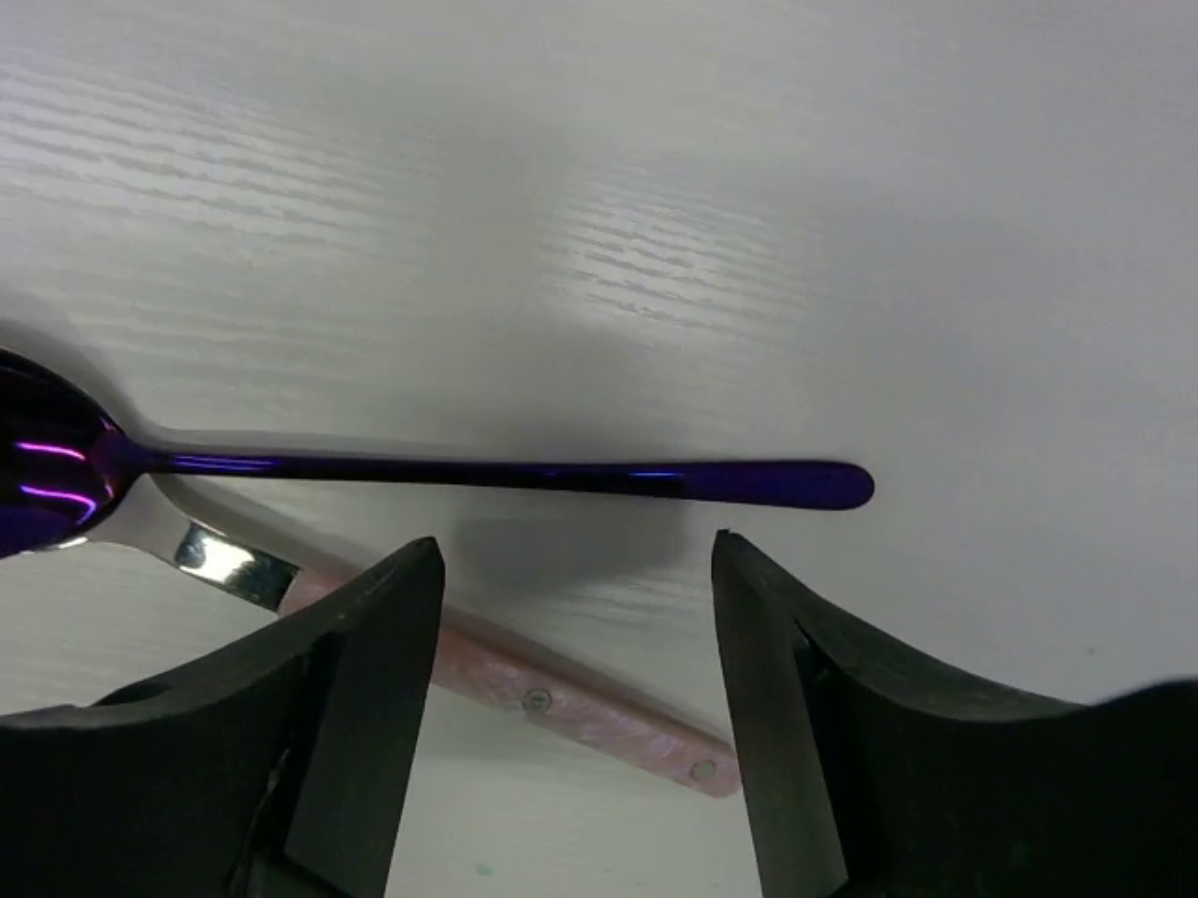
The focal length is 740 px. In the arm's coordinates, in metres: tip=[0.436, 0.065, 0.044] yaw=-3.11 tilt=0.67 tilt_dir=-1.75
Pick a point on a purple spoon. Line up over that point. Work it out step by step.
Purple spoon: at (68, 463)
Going straight down, the gripper lands at: (566, 522)
Error right in the picture ≈ -0.096 m
Error up in the picture ≈ 0.020 m
Picture right, in the arm's axes = (cos(yaw), sin(yaw)) = (cos(-3.11), sin(-3.11)) = (-1.000, -0.032)
Picture up, in the arm's axes = (-sin(yaw), cos(yaw)) = (0.032, -1.000)
Move = error right · picture right + error up · picture up = -0.096 · (-1.000, -0.032) + 0.020 · (0.032, -1.000) = (0.097, -0.017) m
New position = tip + move = (0.436, 0.065) + (0.097, -0.017) = (0.533, 0.048) m
Length of the move = √(0.097² + (-0.017)²) = 0.098 m
Lined up already (within 0.02 m)? 0.098 ≥ 0.02, so no
